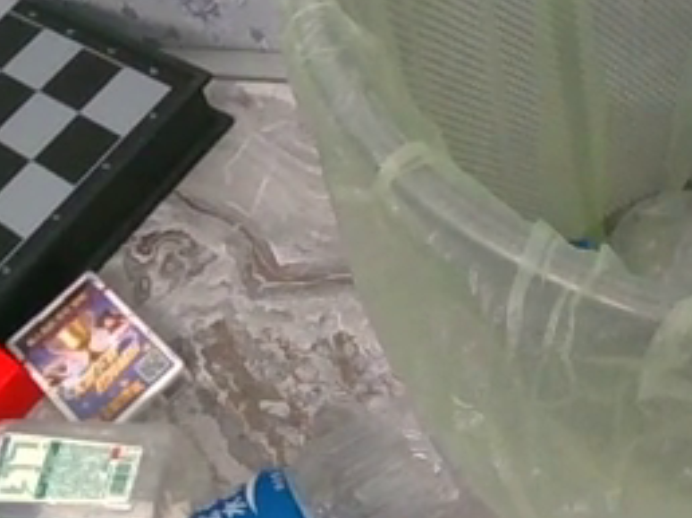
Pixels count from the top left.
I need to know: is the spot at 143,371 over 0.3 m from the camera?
yep

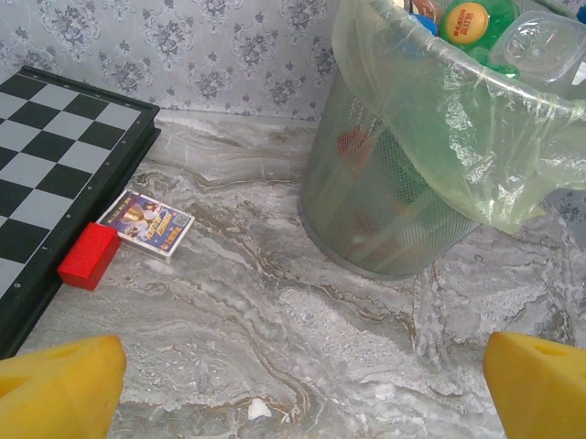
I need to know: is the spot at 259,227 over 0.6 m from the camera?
nope

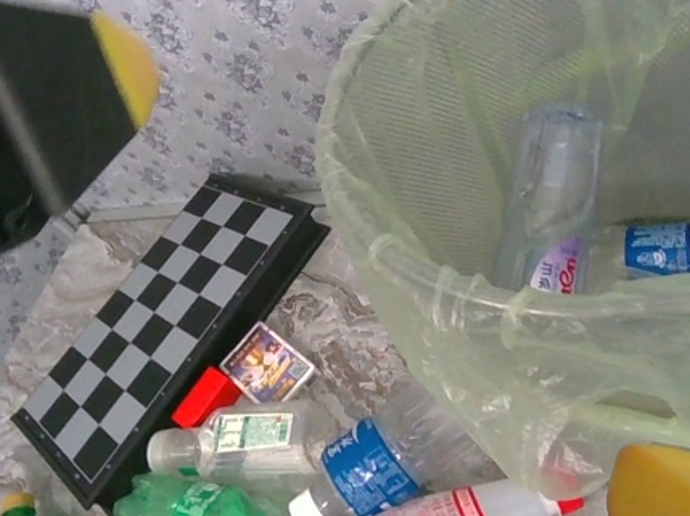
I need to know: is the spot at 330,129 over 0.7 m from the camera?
nope

